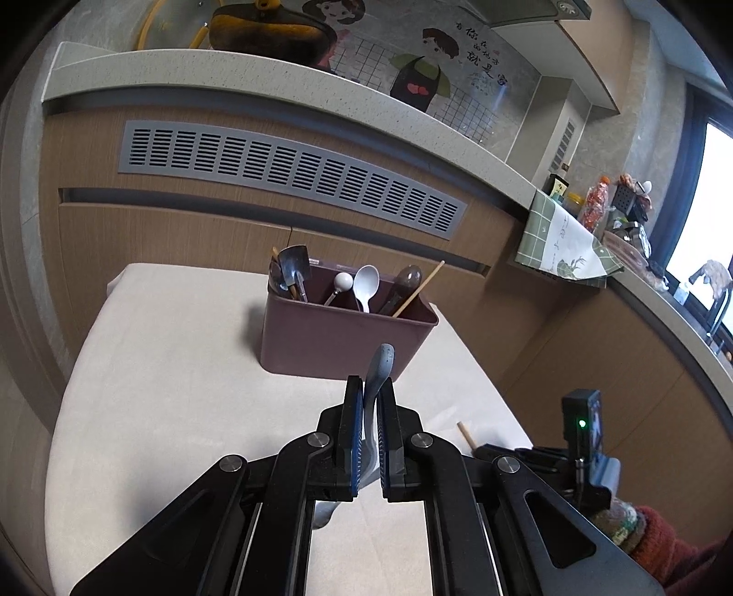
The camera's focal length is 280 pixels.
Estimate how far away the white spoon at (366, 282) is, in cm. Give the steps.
True size ≈ 4.7 cm
Edges: (358, 303), (373, 266)
Size in the image = √((373 − 358)² + (303 − 266)²) = 40 px
Depth = focal length × true size / size in the image = 280 × 4.7 / 40 = 32.9 cm
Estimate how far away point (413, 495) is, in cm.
6.7
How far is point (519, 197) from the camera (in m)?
0.47
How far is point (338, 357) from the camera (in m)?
0.31
